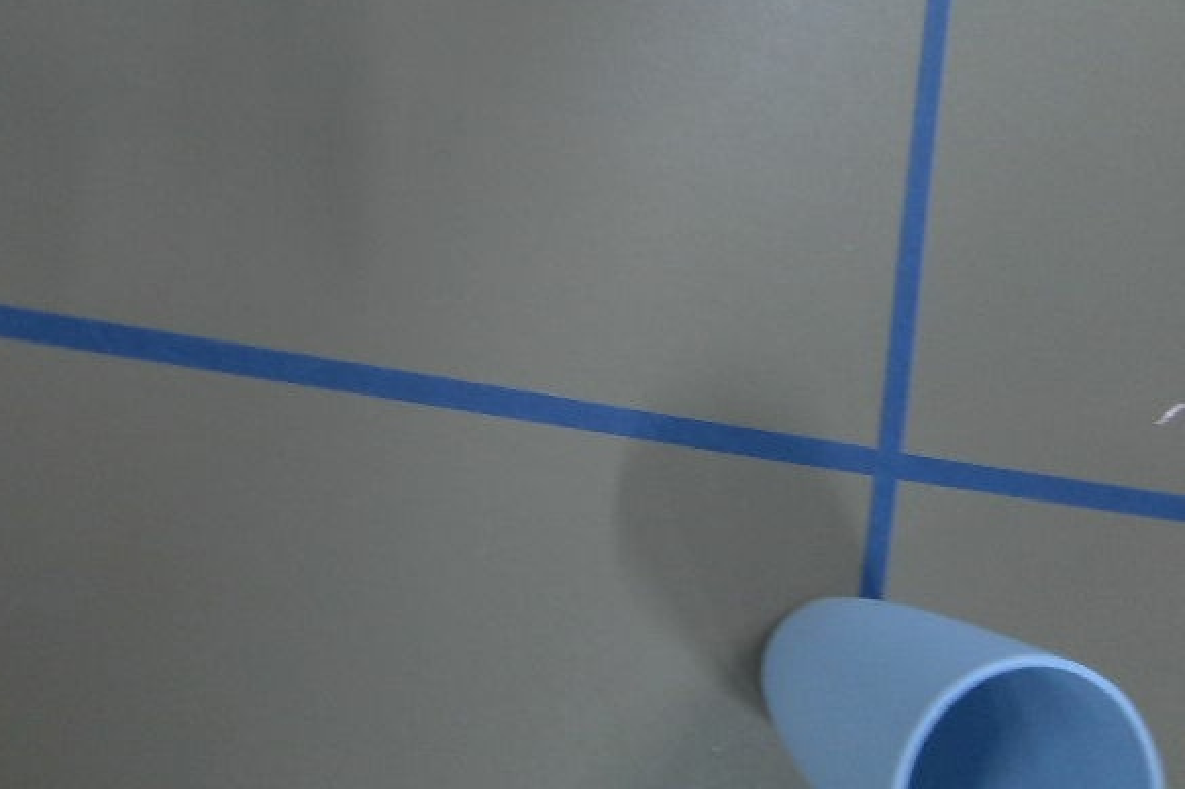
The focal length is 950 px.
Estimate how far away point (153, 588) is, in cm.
30.2
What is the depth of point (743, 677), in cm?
33.7
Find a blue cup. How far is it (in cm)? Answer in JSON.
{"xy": [888, 696], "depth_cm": 25.3}
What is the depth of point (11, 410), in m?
0.30
